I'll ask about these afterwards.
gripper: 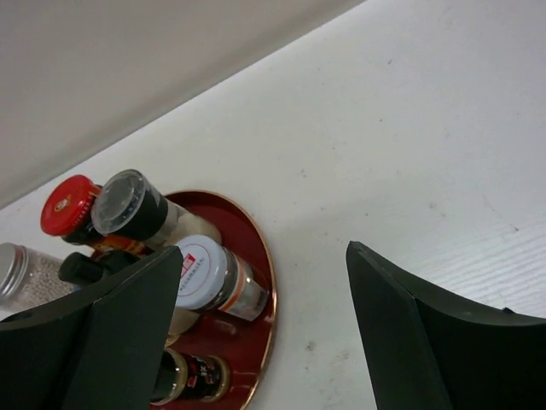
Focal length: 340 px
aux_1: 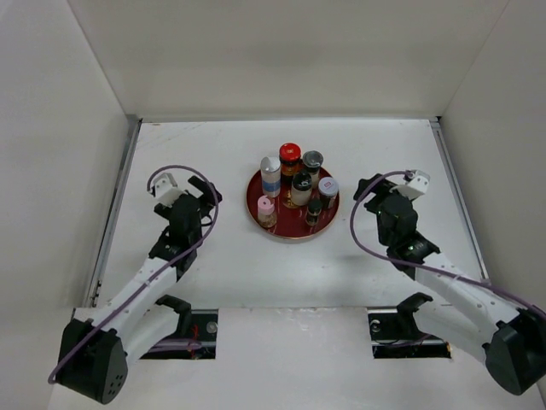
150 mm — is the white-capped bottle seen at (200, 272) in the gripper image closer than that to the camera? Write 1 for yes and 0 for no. 0
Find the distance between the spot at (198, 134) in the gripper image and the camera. 511 mm
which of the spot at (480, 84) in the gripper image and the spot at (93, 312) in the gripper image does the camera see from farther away the spot at (480, 84) in the gripper image
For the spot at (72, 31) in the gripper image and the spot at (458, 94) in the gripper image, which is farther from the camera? the spot at (72, 31) in the gripper image
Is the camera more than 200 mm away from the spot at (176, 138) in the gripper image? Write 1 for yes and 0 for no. 1
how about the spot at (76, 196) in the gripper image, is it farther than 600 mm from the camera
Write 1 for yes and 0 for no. 0
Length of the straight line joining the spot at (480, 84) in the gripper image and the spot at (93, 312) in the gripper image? 404 mm
